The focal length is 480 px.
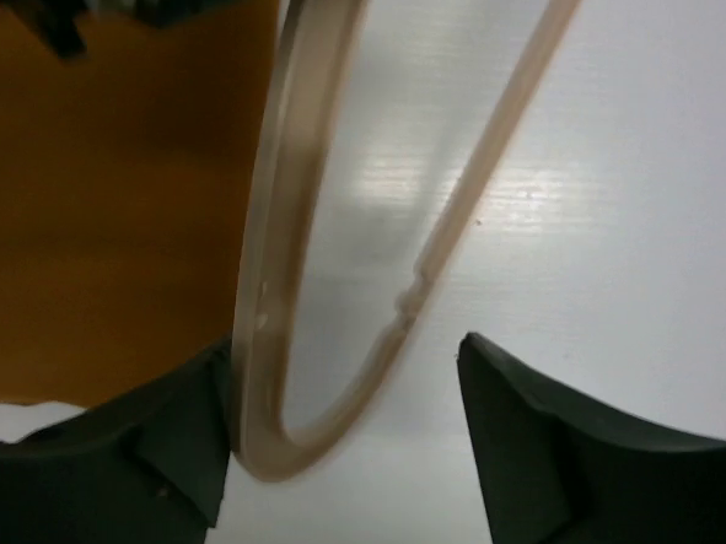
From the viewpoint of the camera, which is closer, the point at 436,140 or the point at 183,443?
the point at 183,443

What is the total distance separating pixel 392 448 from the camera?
0.26 meters

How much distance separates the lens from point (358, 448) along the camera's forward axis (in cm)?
26.0

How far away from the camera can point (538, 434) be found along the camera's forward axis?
8.4 cm

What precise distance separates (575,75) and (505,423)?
20.4cm

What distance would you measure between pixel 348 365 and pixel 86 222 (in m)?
0.15

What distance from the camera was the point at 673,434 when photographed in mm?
72

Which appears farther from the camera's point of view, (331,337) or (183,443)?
(331,337)

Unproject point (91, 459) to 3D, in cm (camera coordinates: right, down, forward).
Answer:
(-3.5, 2.4, 6.0)

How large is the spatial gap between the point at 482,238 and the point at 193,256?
14.7 cm

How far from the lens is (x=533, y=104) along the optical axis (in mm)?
240

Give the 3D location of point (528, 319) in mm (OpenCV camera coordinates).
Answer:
(87, 25, 254)

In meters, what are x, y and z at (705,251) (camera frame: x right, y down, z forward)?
(0.179, -0.011, 0.252)

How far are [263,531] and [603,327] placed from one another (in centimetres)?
21.6

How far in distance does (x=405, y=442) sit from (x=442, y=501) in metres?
0.04

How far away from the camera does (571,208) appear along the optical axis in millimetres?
247

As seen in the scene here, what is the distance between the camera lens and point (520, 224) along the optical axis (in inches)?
9.75

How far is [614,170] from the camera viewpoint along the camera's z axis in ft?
0.81

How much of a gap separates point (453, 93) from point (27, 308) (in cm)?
24.1

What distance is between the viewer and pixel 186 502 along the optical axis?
9.3 cm
